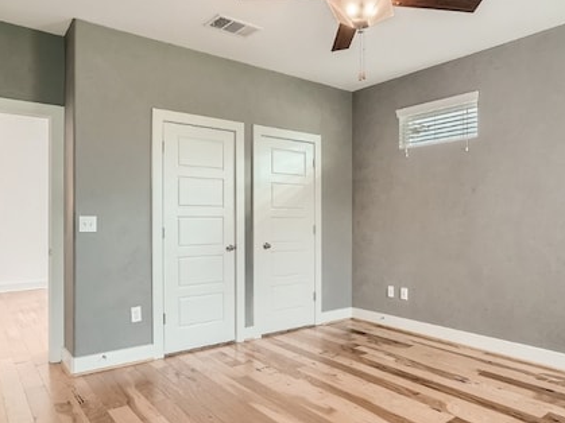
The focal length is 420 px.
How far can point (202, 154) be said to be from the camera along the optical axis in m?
3.92

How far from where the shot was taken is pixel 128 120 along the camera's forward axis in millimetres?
3540

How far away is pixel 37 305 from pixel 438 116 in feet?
19.2

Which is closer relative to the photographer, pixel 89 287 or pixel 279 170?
pixel 89 287

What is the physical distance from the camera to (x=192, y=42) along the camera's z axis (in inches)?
147

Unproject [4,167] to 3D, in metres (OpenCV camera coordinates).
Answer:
(-4.85, -0.76, 7.54)

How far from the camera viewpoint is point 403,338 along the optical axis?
411cm

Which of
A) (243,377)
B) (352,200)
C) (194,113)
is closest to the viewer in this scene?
(243,377)

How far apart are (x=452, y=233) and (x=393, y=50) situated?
1.82 m

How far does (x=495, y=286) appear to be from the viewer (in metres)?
3.66

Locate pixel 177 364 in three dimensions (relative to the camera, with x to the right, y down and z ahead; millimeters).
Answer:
(-860, 1262, 3465)

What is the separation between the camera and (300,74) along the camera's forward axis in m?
4.55

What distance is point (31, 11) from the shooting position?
3.20 metres

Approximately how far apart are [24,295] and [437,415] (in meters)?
6.70

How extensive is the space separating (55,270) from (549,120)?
4.24 meters

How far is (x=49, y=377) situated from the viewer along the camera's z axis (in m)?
3.20

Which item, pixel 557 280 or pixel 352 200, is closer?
pixel 557 280

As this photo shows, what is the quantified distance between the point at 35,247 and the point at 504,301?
756 cm

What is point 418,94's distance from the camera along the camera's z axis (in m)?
4.34

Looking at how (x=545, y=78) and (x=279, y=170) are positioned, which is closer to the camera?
(x=545, y=78)

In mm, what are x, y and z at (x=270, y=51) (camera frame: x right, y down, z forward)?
(-106, -1482, 3918)

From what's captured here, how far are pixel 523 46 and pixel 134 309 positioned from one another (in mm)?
3962

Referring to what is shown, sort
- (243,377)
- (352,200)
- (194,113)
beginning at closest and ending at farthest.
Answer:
(243,377) → (194,113) → (352,200)
